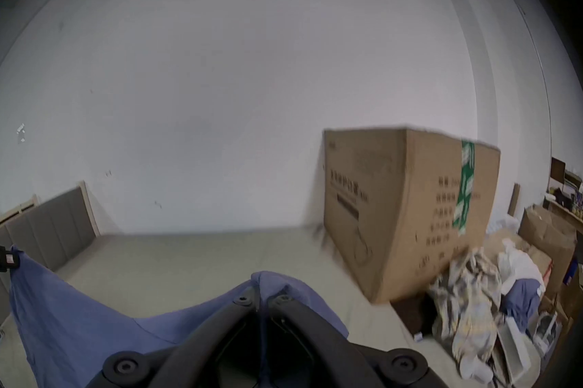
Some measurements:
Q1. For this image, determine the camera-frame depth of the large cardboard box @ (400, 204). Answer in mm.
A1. 385 mm

